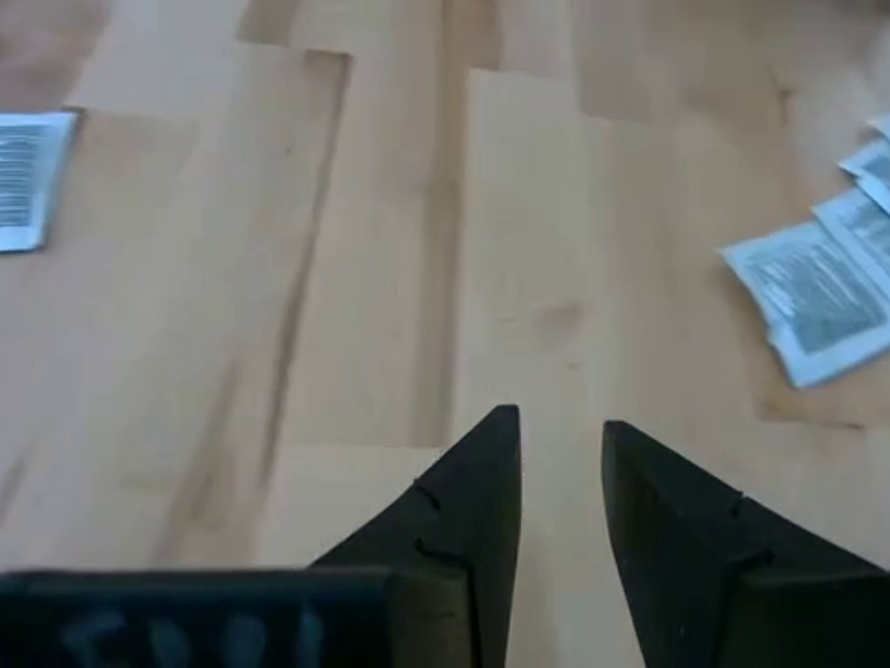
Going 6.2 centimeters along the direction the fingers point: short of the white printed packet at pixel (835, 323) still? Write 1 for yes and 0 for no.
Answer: 1
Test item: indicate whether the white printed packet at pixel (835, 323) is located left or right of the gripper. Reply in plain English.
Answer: Measured against the claw, the white printed packet at pixel (835, 323) lies right.
